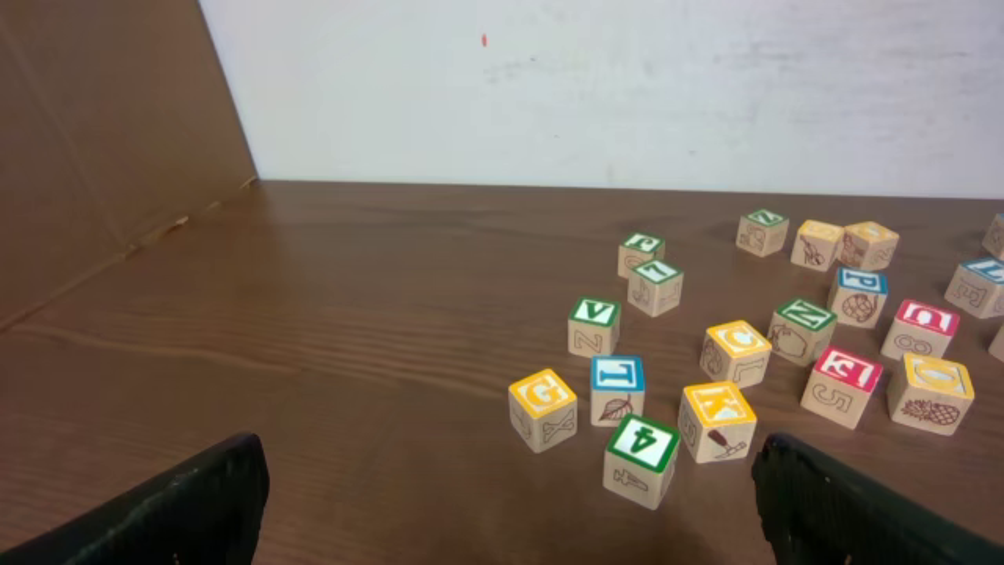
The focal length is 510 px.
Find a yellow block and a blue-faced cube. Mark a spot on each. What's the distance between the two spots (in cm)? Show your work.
Yellow block: at (542, 391), depth: about 29.4 cm
Blue-faced cube: at (618, 374), depth: about 30.1 cm
Offset in the image plane: about 4.7 cm
Depth offset = 30.1 - 29.4 = 0.7 cm
Total distance = sqrt(offset in the image plane^2 + depth offset^2) = sqrt(4.7^2 + 0.7^2) = 4.8 cm
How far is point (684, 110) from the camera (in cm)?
54.4
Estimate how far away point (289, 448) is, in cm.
30.9
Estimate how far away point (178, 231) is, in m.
0.591
